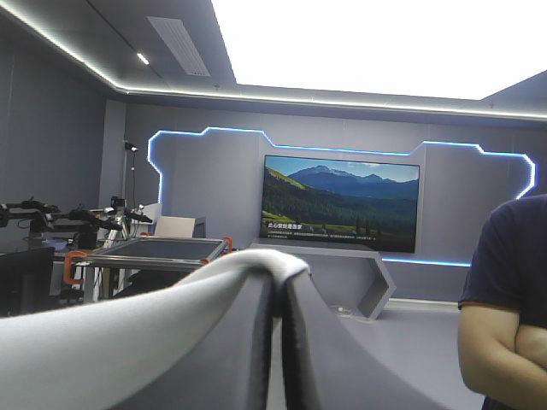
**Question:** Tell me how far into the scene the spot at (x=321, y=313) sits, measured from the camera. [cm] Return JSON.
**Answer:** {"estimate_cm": 9.2}

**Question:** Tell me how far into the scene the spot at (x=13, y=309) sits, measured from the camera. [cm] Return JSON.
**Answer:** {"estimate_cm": 176.8}

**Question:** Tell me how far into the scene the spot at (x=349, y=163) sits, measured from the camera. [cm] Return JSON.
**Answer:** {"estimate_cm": 431.6}

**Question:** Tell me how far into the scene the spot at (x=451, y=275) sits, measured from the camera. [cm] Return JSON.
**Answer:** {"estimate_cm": 429.7}

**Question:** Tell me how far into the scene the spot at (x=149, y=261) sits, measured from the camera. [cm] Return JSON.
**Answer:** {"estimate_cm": 208.1}

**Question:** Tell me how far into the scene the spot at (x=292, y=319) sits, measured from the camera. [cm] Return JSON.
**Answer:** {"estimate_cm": 9.0}

